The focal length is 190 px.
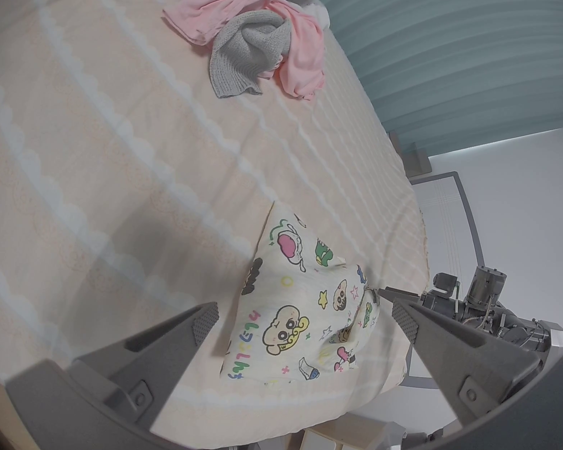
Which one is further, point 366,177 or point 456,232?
point 456,232

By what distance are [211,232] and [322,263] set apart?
155 mm

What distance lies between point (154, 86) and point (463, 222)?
4.949 ft

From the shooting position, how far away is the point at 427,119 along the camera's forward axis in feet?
3.56

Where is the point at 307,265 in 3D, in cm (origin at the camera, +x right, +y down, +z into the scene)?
(3.0, 4.7, 21.2)

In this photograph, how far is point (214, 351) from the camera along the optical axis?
15.3cm

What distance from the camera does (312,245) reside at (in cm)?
23.9

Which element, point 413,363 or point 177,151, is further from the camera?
point 413,363

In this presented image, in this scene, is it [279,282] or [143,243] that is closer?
[143,243]

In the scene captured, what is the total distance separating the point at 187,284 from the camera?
15.1 cm

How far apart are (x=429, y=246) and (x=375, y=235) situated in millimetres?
811

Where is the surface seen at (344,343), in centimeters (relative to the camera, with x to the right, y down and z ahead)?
(8.4, 17.1, 23.1)

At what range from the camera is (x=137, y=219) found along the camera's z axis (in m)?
0.13

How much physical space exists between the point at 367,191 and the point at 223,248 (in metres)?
0.48

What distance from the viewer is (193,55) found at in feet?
0.54

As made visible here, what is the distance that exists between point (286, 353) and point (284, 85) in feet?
1.24

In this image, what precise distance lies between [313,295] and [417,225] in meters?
0.90

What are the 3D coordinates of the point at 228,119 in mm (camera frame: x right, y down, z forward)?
(-66, -125, 202)

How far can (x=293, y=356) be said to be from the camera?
0.518 feet

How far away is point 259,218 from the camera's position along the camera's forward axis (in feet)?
0.72

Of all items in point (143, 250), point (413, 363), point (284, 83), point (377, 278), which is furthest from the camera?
point (413, 363)

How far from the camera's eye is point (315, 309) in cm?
18.7

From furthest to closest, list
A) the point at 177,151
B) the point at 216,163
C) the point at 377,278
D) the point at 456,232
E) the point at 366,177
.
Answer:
the point at 456,232, the point at 366,177, the point at 377,278, the point at 216,163, the point at 177,151
